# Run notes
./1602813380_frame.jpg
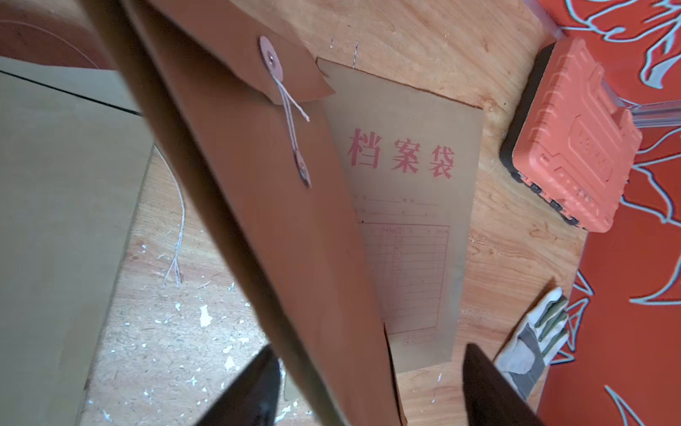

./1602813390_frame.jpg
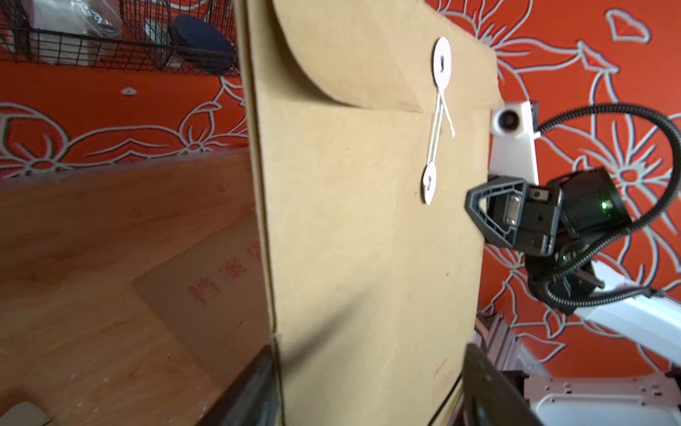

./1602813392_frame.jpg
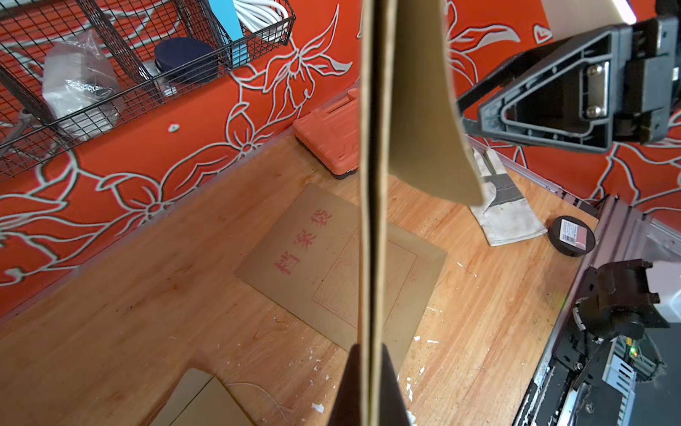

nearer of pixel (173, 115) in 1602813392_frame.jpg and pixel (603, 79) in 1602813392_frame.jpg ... Pixel (603, 79) in 1602813392_frame.jpg.
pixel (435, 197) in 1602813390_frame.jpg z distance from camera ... 19 centimetres.
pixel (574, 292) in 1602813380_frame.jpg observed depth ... 59 centimetres.
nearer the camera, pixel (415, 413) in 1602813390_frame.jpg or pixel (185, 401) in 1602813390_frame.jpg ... Pixel (415, 413) in 1602813390_frame.jpg.
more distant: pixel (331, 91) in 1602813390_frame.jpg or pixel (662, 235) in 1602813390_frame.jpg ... Pixel (662, 235) in 1602813390_frame.jpg.
